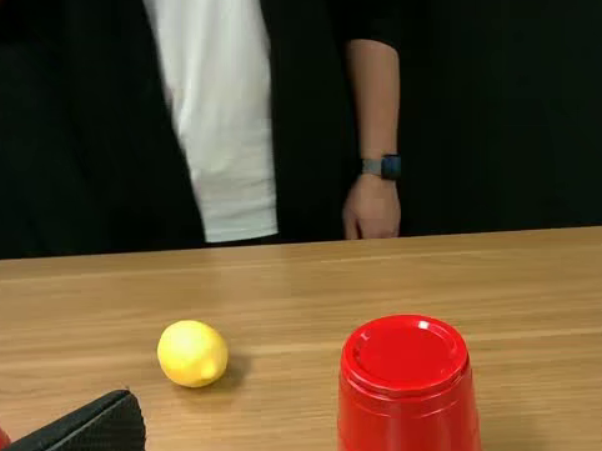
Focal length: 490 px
Q: gripper aperture needed for the small yellow lemon?
A) 5.5 centimetres B) 8.3 centimetres
A: A)
